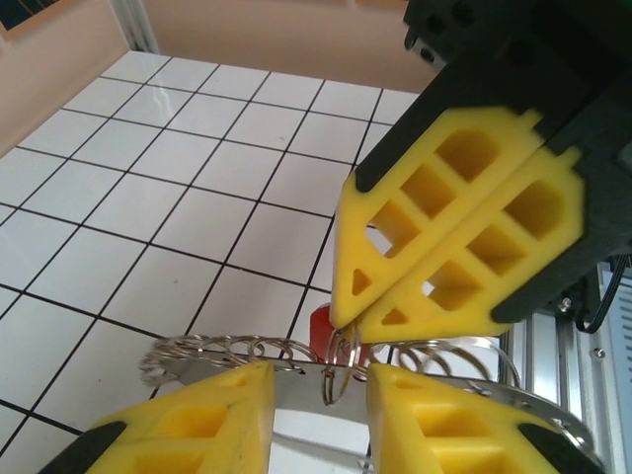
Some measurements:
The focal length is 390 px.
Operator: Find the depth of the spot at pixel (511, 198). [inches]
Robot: 3.4
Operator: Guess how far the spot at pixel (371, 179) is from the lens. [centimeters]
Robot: 9.1
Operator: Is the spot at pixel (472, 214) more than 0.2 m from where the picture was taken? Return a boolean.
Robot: False
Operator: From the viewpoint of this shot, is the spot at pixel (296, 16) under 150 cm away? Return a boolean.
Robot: True
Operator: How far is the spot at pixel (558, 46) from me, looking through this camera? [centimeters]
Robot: 8.3
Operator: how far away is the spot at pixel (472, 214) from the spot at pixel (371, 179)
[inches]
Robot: 1.0
